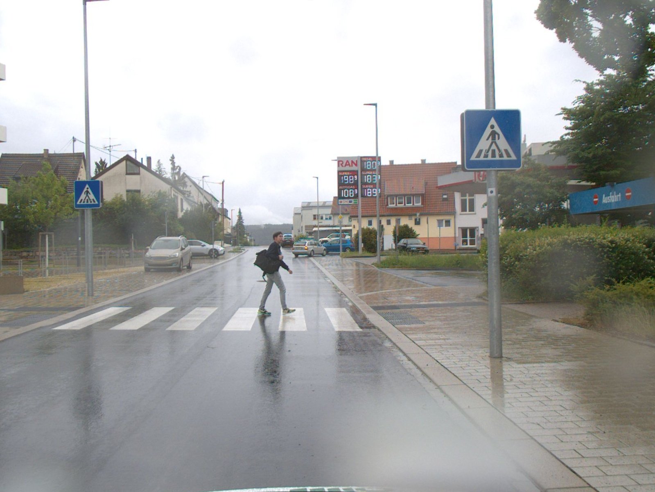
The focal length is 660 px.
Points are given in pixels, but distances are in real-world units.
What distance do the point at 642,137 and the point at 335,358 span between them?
2971 centimetres

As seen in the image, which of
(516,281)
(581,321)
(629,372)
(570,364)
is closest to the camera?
(629,372)

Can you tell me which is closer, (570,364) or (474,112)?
(570,364)

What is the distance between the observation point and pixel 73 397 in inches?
711

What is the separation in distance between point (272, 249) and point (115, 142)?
6.93 meters

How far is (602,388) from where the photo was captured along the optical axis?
22.1 ft

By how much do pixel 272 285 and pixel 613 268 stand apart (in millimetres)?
7930

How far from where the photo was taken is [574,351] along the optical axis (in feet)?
28.3

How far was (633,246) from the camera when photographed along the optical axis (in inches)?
612

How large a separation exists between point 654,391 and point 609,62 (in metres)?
3.91

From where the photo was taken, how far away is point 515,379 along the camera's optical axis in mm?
8019

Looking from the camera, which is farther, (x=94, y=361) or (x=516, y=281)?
(x=94, y=361)

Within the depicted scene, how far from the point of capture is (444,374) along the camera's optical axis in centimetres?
842

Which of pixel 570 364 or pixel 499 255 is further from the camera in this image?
pixel 499 255

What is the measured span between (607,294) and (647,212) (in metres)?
25.2

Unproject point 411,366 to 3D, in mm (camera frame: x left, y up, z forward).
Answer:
(-1068, -1458, 8448)

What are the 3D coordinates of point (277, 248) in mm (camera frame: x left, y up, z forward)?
(1072, -51, 14185)

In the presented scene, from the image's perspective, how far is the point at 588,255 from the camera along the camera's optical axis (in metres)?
15.5

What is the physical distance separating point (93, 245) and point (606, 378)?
60.7 metres

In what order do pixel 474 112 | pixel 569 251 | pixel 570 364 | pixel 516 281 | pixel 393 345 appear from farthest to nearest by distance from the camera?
pixel 516 281, pixel 569 251, pixel 393 345, pixel 474 112, pixel 570 364

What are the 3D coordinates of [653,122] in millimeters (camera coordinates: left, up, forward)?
(-16082, 5800, 33042)

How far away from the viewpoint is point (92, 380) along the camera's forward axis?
18307 mm

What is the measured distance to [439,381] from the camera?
7465mm
